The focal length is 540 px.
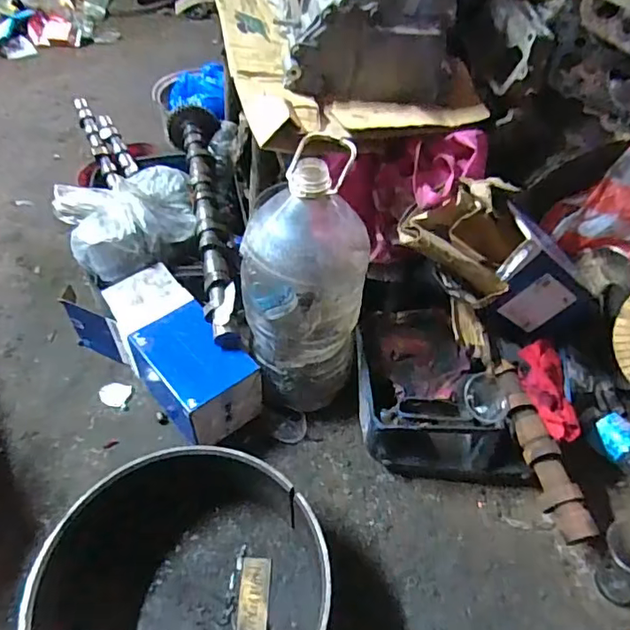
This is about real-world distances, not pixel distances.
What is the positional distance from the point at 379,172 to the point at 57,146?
1001mm

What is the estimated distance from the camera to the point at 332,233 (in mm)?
660

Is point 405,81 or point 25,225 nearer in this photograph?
point 405,81

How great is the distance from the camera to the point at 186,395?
763 mm

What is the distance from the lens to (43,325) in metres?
1.010

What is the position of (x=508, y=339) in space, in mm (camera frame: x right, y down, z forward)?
(288, 36, 800)

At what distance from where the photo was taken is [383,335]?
2.744ft

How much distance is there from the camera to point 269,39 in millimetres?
798

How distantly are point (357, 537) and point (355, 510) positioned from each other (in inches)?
1.48

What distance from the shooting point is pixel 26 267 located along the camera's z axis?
3.592 ft

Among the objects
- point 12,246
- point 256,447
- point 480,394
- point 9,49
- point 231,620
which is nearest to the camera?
point 231,620

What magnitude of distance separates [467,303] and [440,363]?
0.331 ft

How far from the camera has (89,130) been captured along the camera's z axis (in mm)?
1128

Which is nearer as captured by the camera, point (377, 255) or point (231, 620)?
point (231, 620)

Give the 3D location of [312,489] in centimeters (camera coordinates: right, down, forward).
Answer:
(-0.3, 25.9, 79.6)

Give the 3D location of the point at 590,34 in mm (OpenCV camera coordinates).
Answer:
(344, -351, 671)

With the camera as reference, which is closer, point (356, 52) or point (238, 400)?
point (356, 52)

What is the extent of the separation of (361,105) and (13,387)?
2.393ft

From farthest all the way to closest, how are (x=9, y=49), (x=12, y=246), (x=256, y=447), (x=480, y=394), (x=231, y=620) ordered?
(x=9, y=49) → (x=12, y=246) → (x=256, y=447) → (x=480, y=394) → (x=231, y=620)

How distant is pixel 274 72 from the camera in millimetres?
737

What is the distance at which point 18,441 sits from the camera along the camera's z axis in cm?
85.0

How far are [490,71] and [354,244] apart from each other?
0.346m

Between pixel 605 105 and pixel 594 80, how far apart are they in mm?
37
